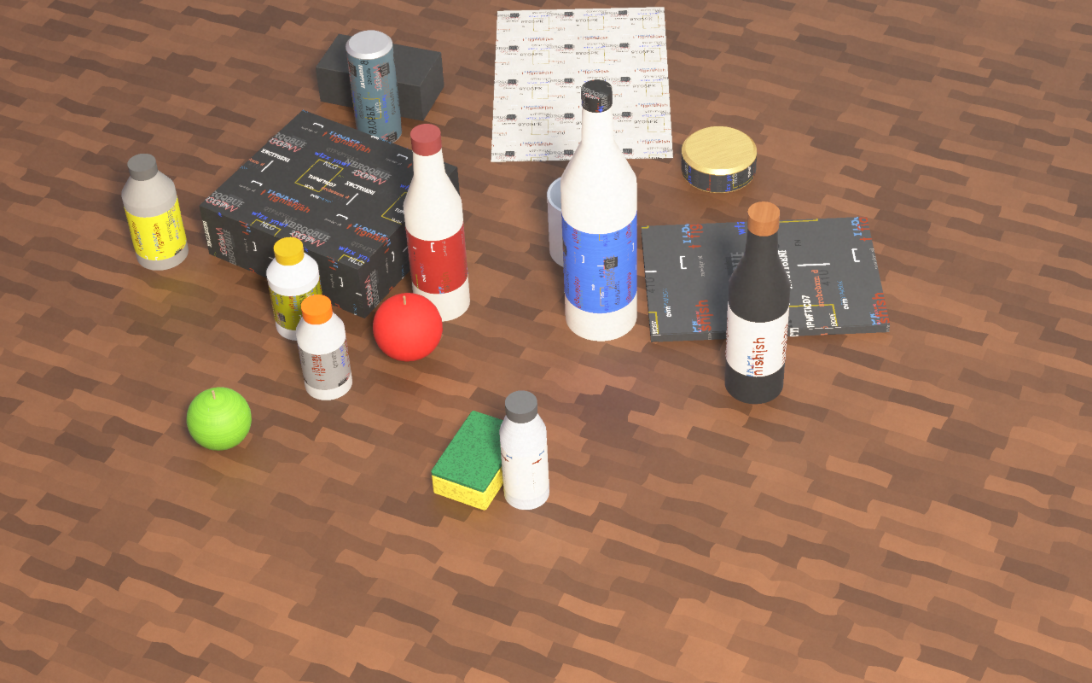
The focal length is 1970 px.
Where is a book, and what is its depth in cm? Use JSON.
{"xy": [810, 259], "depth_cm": 212.0}
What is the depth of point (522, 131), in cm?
231.1
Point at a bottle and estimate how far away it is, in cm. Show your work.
Position in the image: (758, 312)
Edges: (727, 301), (788, 304)
Apparent span = √((788 - 727)² + (304 - 301)²) = 61 px
Real span ≈ 5.8 cm
Depth = focal length × real span / apparent span = 1970 × 5.8 / 61 = 187.3 cm
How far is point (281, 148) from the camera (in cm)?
218.8
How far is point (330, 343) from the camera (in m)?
1.960
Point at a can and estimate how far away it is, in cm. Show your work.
Position in the image: (374, 84)
Edges: (367, 31), (379, 137)
Apparent span = √((379 - 367)² + (137 - 31)²) = 107 px
Real span ≈ 12.6 cm
Depth = focal length × real span / apparent span = 1970 × 12.6 / 107 = 232.0 cm
